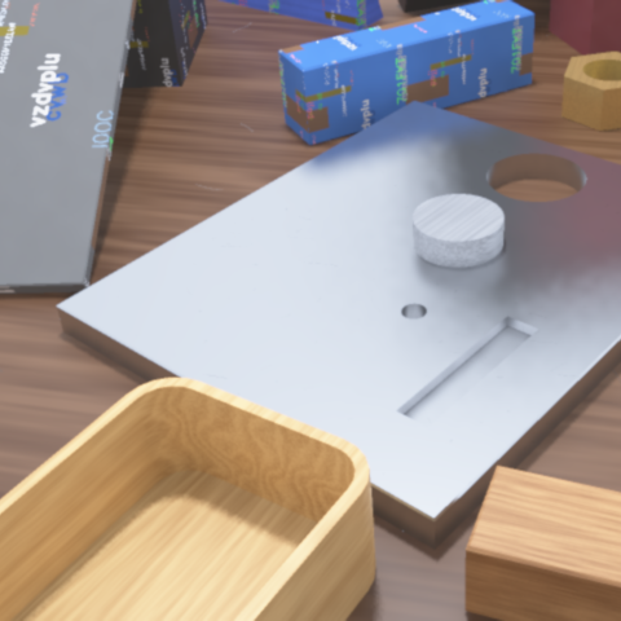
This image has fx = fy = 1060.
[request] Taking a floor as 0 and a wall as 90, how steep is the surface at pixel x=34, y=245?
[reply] 23 deg
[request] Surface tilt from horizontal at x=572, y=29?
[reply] 90 deg
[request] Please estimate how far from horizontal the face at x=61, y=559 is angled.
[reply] 90 deg
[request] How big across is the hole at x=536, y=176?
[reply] 1.3 inches
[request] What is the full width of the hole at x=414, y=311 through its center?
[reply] 0.3 inches
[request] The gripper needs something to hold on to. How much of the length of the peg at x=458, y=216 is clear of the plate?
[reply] 0.4 inches
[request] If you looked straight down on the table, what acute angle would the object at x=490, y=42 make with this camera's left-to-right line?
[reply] 25 deg
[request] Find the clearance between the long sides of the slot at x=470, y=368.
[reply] 0.4 inches
